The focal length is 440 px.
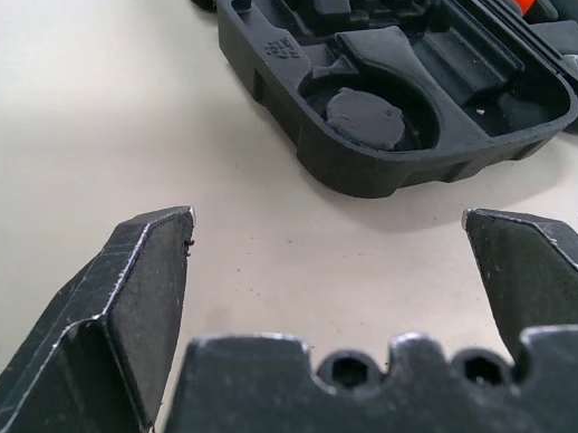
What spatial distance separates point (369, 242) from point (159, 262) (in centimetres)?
9.5

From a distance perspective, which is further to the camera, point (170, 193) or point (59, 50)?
point (59, 50)

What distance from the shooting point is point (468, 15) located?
0.231 metres

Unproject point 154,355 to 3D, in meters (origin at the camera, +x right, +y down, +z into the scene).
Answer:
(-0.022, 0.023, 0.073)

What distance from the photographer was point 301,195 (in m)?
0.165

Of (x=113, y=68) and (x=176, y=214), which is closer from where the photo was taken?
(x=176, y=214)

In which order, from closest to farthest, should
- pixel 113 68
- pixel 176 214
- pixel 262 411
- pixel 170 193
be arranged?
1. pixel 262 411
2. pixel 176 214
3. pixel 170 193
4. pixel 113 68

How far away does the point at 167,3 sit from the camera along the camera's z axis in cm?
22.1

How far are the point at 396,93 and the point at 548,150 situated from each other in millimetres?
94

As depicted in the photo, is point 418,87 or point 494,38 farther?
point 494,38

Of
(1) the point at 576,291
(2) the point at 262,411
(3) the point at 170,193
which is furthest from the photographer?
(3) the point at 170,193

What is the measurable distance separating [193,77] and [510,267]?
0.155 metres

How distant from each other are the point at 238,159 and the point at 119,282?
10.9 cm

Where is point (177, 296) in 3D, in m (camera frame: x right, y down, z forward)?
(-0.022, 0.016, 0.090)

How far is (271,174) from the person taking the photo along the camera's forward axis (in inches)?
6.62

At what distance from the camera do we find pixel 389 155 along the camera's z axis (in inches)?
5.50

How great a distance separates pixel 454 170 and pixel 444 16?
4.69 inches

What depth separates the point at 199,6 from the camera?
220 millimetres

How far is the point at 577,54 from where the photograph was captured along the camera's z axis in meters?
0.235

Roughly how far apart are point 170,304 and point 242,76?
126mm

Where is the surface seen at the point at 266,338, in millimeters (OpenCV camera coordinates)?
(-3, 14, 53)

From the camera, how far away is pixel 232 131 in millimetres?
178

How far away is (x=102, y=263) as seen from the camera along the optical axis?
69mm
